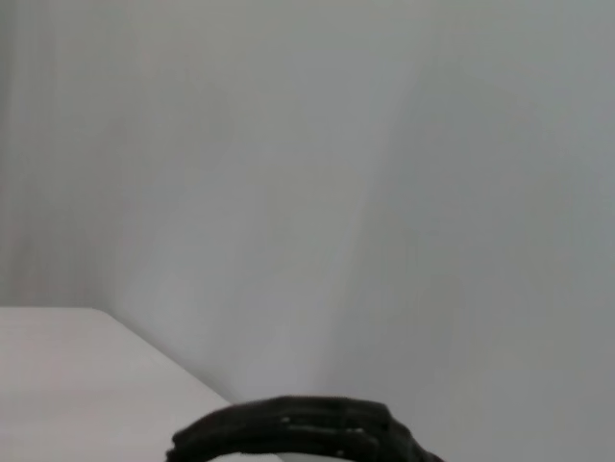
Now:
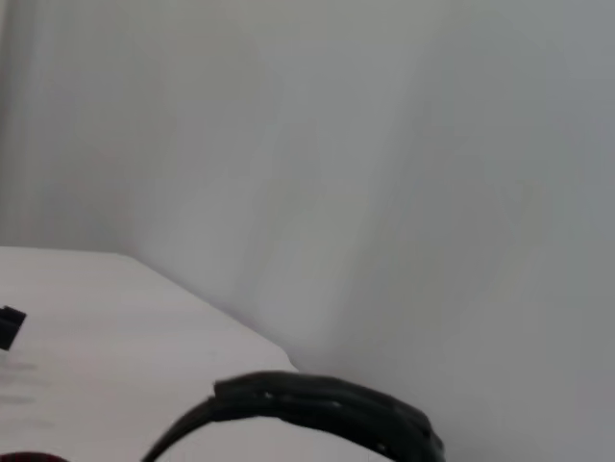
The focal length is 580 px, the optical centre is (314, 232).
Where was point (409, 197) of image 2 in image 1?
[387, 261]
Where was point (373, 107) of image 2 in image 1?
[347, 163]
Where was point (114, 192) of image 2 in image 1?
[88, 241]
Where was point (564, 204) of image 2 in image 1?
[550, 279]
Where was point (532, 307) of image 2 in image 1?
[519, 391]
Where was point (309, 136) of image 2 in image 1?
[283, 190]
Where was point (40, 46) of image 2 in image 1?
[18, 87]
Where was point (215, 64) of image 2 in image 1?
[188, 111]
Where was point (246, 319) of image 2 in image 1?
[219, 384]
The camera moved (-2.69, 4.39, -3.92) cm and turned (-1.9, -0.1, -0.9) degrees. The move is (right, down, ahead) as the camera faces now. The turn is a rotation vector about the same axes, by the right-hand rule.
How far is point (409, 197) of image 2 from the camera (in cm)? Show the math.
Same point in image 1: (387, 261)
Lens distortion: small
Corrected for the turn = (387, 261) rotated by (1.9, 0.1, 0.9) degrees = (388, 243)
Disparity in y = 243 - 197 = 46 px
Pixels from centre = 243 - 232 = 11 px
Depth = (focal length × move down - pixels from centre × move ahead) / disparity = (580 × 4.39 - 11 × (-3.92)) / 46 = (2546.2 - (-43.12)) / 46 = 2589.32 / 46 = 56.3 cm
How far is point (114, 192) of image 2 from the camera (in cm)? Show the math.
Same point in image 1: (88, 241)
Lens distortion: small
Corrected for the turn = (88, 241) rotated by (1.9, 0.1, 0.9) degrees = (89, 218)
Disparity in y = 218 - 192 = 26 px
Pixels from centre = 218 - 232 = -14 px
Depth = (focal length × move down - pixels from centre × move ahead) / disparity = (580 × 4.39 - (-14) × (-3.92)) / 26 = (2546.2 - 54.88) / 26 = 2491.32 / 26 = 95.8 cm
